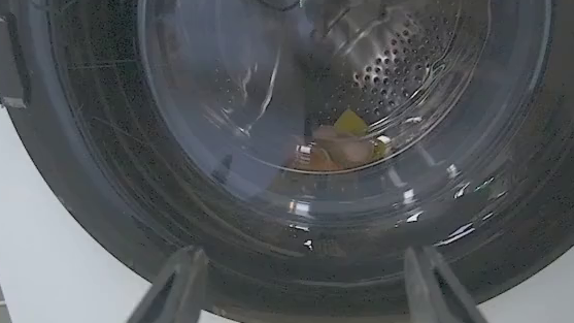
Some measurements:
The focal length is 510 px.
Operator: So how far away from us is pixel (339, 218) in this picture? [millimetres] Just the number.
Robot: 461
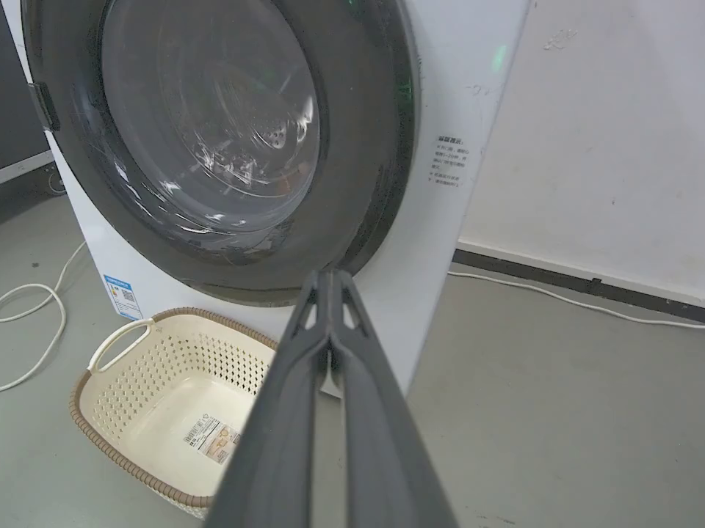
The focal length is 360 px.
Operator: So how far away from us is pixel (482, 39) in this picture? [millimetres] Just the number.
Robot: 286
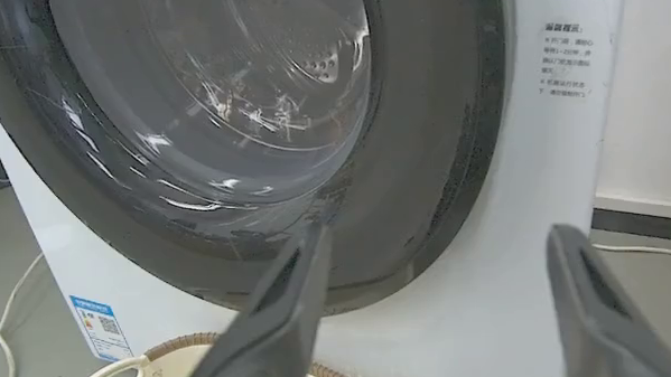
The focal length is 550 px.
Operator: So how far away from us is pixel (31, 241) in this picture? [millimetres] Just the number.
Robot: 1160
